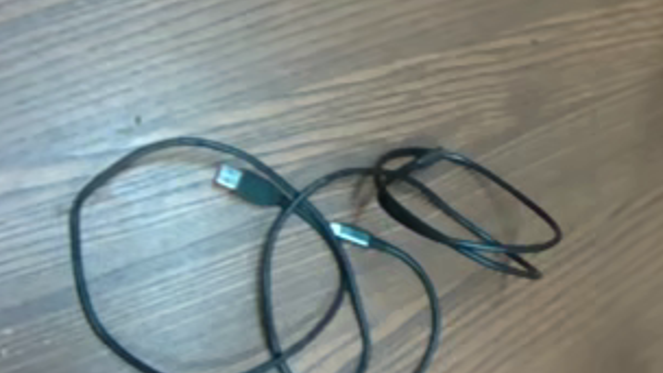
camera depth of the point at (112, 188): 44.6 cm.
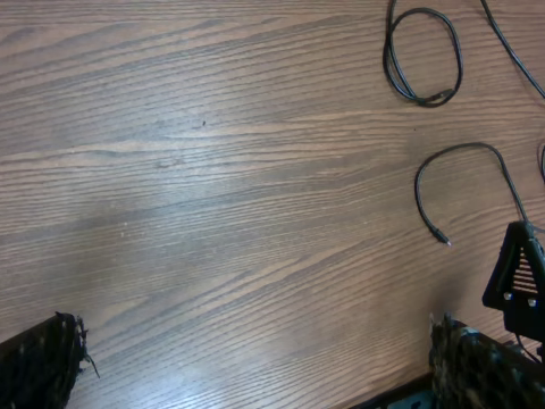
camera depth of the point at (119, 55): 37.4 cm.
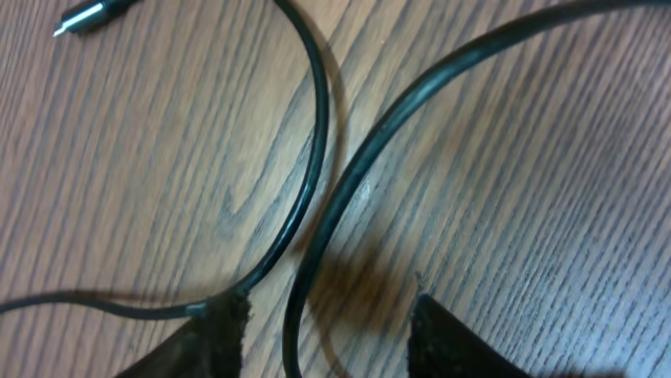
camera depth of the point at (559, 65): 11.1 cm.
